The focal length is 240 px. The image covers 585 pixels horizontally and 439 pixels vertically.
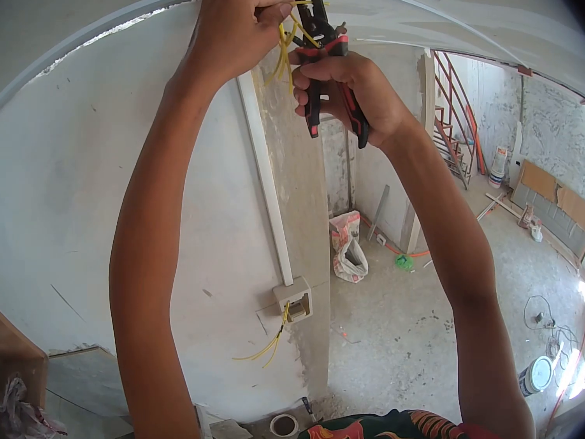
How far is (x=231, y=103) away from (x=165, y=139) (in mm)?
167

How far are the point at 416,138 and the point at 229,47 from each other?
17.2 cm

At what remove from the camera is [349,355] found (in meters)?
1.716

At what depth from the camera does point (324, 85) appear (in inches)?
8.89

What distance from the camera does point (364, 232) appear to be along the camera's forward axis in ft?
9.328

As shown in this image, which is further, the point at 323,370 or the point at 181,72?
the point at 323,370

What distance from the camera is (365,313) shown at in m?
1.980

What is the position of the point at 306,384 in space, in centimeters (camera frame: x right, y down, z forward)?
(9.7, 90.7, 109.6)

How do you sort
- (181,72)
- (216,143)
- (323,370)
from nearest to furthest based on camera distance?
(181,72) < (216,143) < (323,370)

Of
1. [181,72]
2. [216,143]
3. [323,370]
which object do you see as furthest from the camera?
[323,370]

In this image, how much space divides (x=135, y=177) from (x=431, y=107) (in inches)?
82.03

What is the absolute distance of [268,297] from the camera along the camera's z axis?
21.01 inches

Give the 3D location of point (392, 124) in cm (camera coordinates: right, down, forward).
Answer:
(8.6, -8.0, 17.9)

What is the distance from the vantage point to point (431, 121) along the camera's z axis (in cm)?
162.2

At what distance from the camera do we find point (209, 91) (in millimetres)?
156

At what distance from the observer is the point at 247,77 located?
0.275m

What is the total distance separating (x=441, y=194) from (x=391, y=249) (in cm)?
262.5

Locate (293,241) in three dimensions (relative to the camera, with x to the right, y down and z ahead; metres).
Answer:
(0.002, 0.044, 0.475)

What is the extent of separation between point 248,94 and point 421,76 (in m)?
1.921

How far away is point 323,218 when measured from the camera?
1.562 ft

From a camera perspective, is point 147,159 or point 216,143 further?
point 216,143

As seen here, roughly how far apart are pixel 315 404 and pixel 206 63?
2026mm
